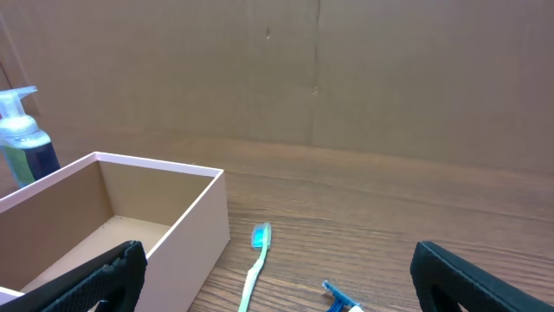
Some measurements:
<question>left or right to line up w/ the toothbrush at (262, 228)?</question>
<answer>Left.</answer>
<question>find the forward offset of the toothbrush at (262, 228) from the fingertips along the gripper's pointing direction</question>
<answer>About 234 millimetres.</answer>
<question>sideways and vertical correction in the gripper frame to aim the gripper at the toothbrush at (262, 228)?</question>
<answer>Left by 18 millimetres / down by 178 millimetres.</answer>
